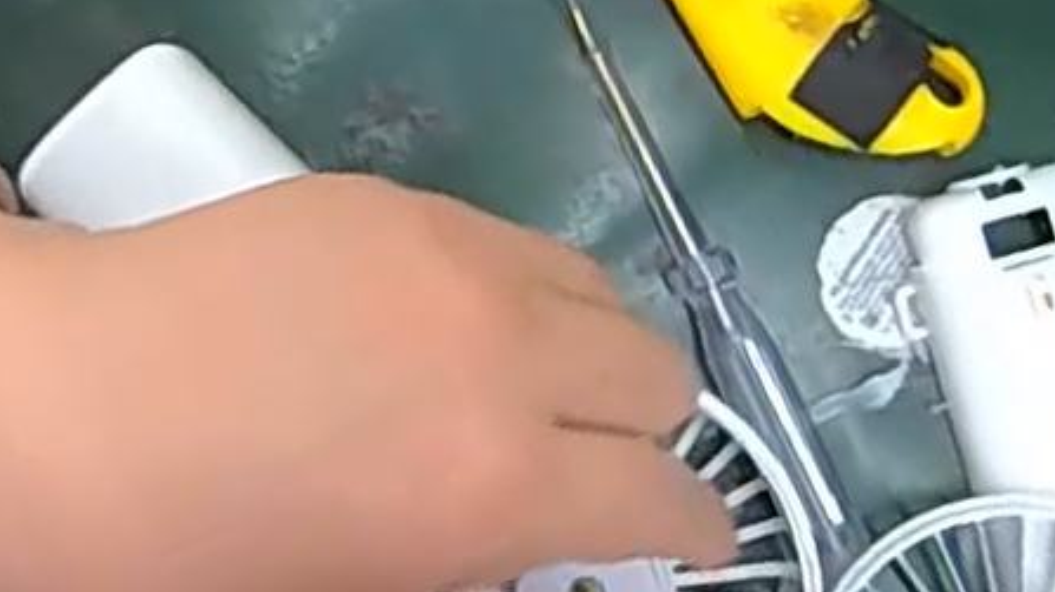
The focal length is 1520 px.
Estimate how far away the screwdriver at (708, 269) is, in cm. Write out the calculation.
Edge pixels: (561, 7), (848, 563)
Physical span across the view ≈ 13.2 cm
Span in the image = √((848 − 561)² + (563 − 7)²) = 626 px
Distance from the camera = focal length × physical span / span in the image = 1520 × 13.2 / 626 = 32.1 cm
